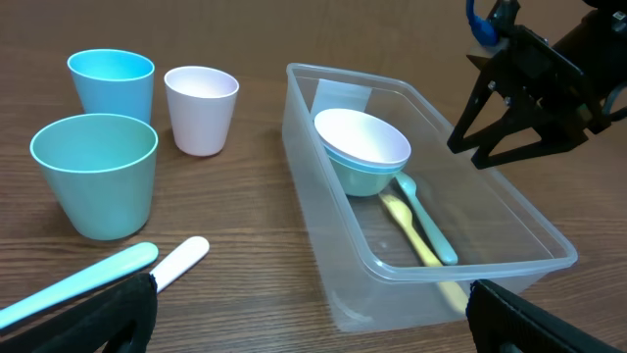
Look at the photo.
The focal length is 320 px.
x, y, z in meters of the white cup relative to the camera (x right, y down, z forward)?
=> (-0.133, -0.105, 0.371)
